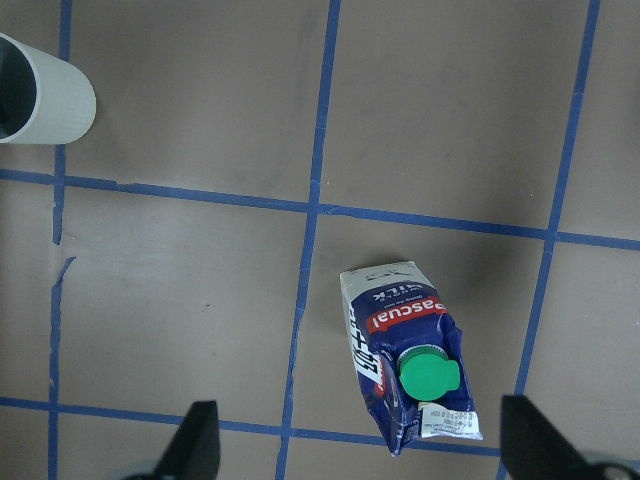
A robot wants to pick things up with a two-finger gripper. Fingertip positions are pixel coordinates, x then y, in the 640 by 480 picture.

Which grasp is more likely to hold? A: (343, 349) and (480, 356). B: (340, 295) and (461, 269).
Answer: A

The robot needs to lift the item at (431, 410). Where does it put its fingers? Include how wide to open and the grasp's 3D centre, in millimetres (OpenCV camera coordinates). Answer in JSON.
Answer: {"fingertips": [[348, 357], [480, 368]], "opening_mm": 86, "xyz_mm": [57, 82, 300]}

